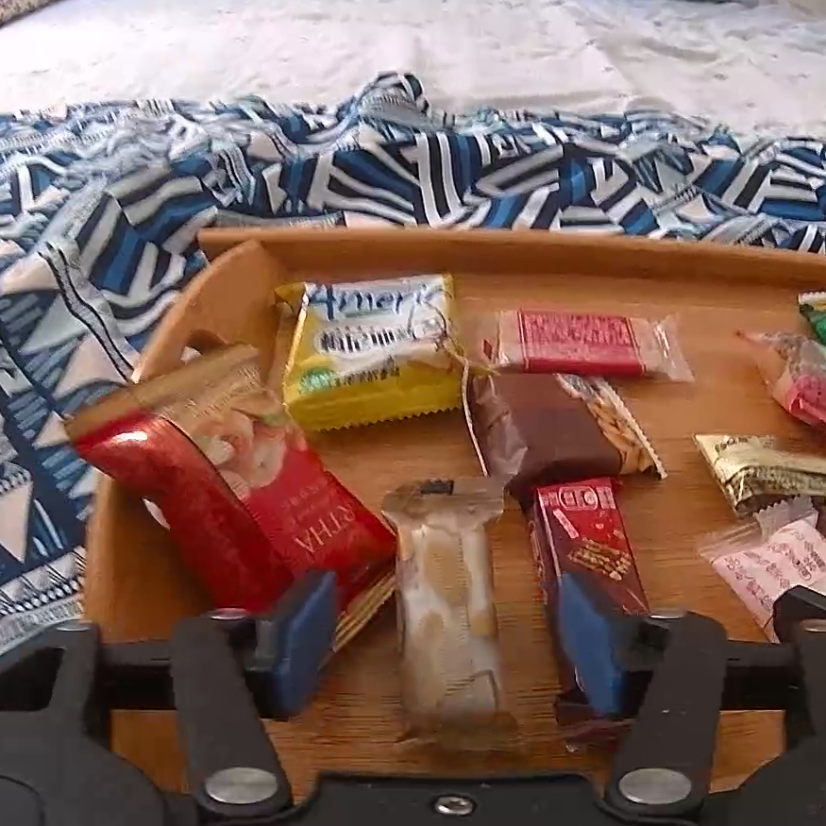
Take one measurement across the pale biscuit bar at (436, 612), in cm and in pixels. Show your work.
Actual size ~ 2.4 cm
Endpoints: (397, 614), (495, 610)
Apparent size = sqrt((495 - 397)**2 + (614 - 610)**2) = 98 px
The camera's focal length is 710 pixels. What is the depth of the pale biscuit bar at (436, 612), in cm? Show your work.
Depth = focal length * actual size / apparent size = 710 * 2.4 / 98 = 17.4 cm
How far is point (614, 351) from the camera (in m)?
0.270
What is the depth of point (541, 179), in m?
0.399
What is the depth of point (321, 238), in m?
0.303
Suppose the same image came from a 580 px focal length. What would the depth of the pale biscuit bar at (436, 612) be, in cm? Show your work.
Depth = focal length * actual size / apparent size = 580 * 2.4 / 98 = 14.2 cm
